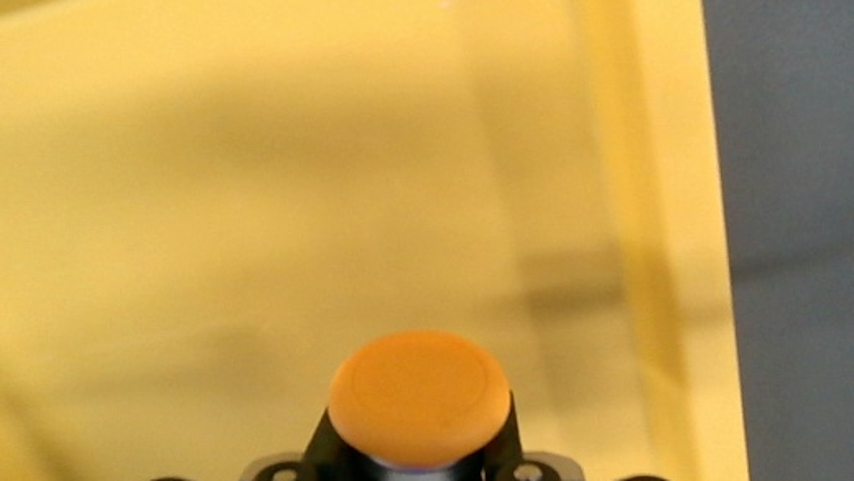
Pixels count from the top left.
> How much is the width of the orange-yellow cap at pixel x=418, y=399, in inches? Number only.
1.5
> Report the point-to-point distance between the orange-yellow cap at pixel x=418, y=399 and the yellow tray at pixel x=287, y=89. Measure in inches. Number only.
3.6
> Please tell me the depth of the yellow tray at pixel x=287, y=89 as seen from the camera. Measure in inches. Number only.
6.8
